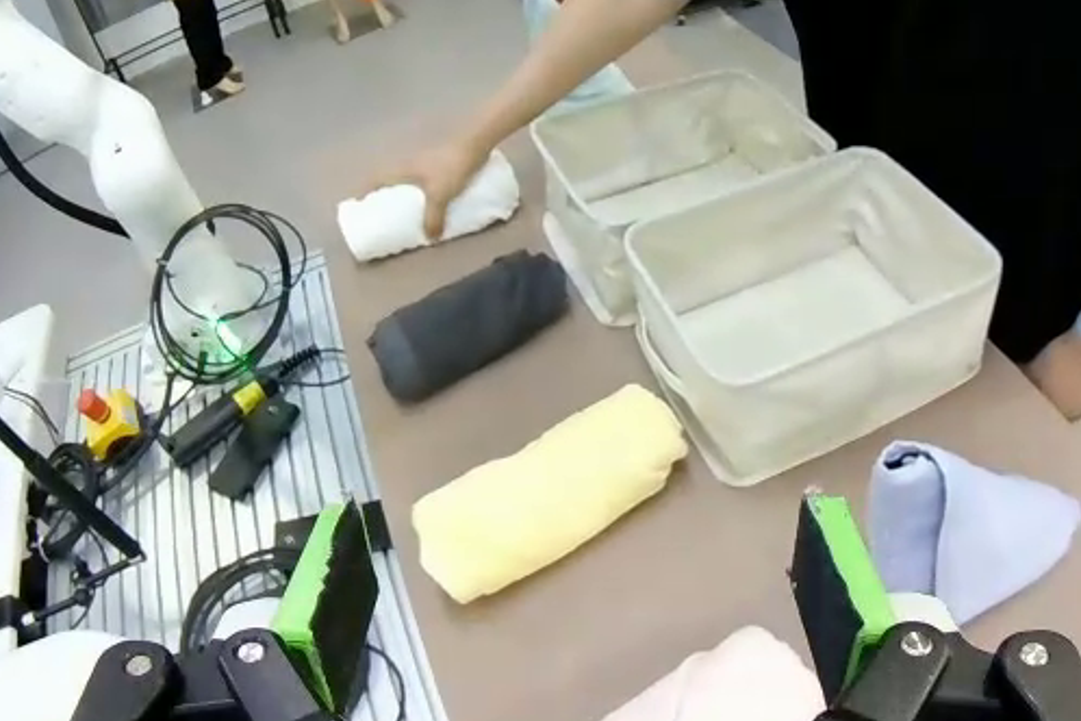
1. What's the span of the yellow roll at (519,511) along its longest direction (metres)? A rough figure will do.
About 0.24 m
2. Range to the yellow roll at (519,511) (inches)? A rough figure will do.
About 24 in
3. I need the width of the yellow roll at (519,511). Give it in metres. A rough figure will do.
About 0.09 m
